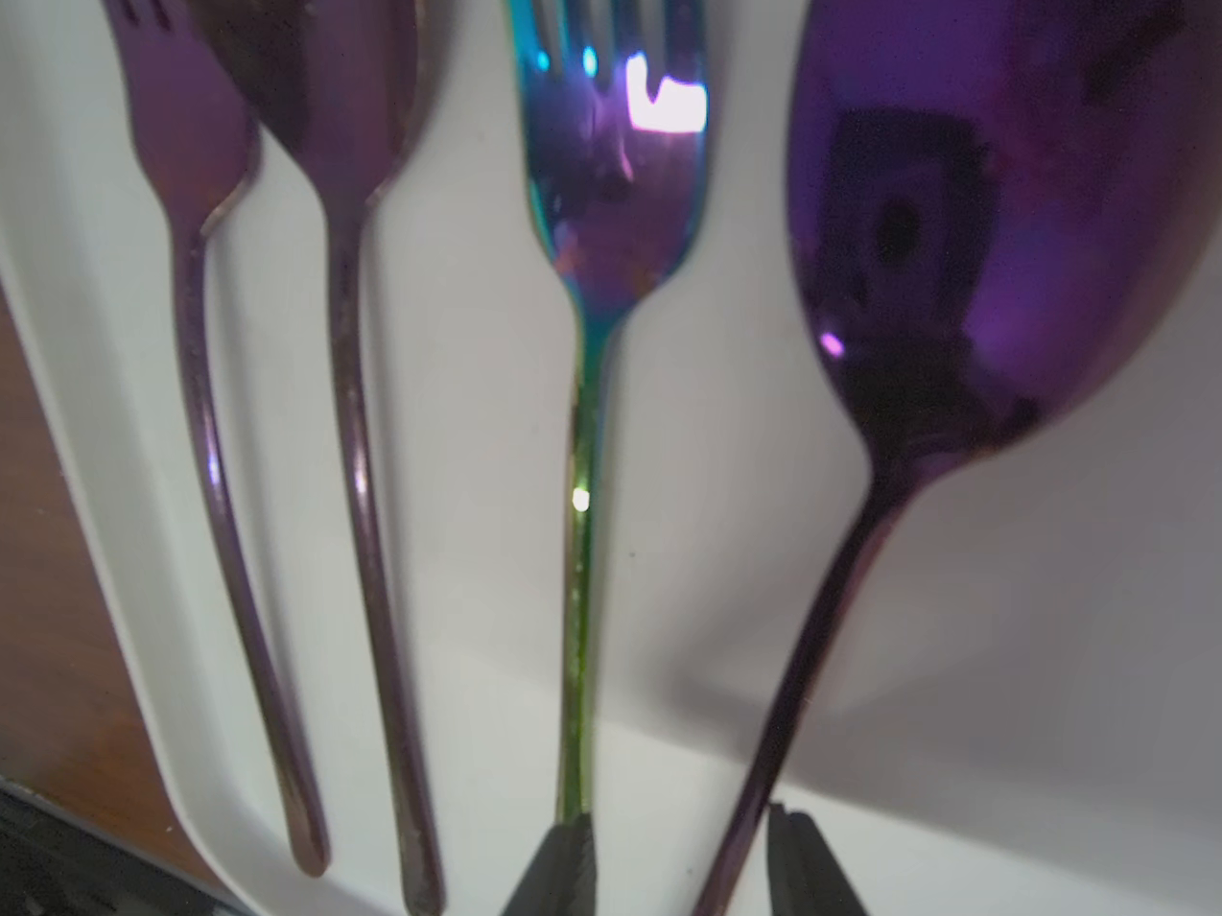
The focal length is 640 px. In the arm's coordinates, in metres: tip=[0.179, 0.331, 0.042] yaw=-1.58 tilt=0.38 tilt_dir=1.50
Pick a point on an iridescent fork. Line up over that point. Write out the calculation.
Iridescent fork: pixel (587, 208)
Spot straight below the gripper: (690, 761)
Gap right in the picture ≈ -0.014 m
Gap up in the picture ≈ 0.082 m
Picture right, in the arm's axes = (cos(yaw), sin(yaw)) = (cos(-1.58), sin(-1.58)) = (-0.009, -1.000)
Picture up, in the arm's axes = (-sin(yaw), cos(yaw)) = (1.000, -0.009)
Move = gap right · picture right + gap up · picture up = -0.014 · (-0.009, -1.000) + 0.082 · (1.000, -0.009) = (0.082, 0.013) m
Target = tip + move = (0.179, 0.331) + (0.082, 0.013) = (0.261, 0.344) m
Length of the move = √(0.082² + 0.013²) = 0.083 m
Lined up before moving (within 0.02 m)? 0.083 ≥ 0.02, so no
